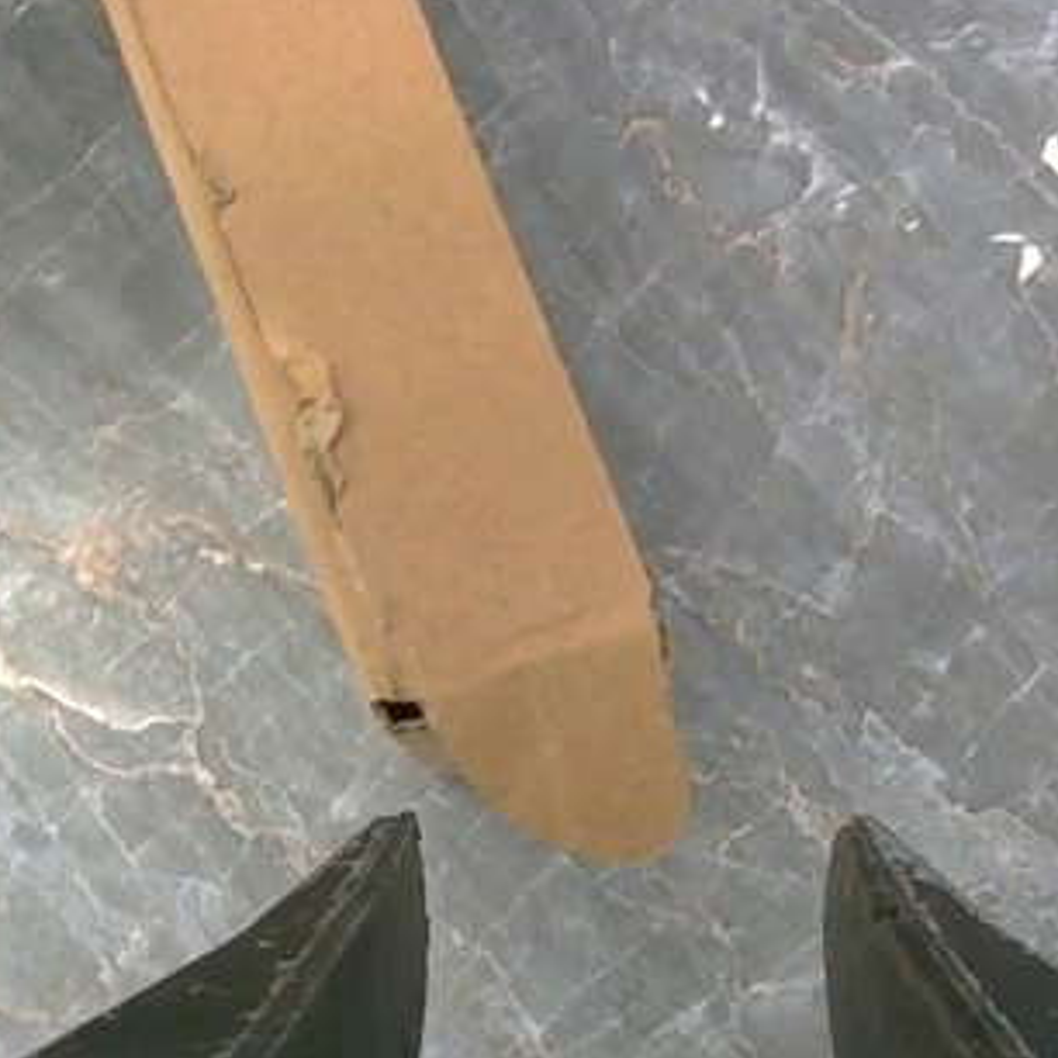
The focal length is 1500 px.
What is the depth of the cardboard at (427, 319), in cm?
15.2
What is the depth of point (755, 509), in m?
0.30
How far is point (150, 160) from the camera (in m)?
0.29
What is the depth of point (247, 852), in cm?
27.5
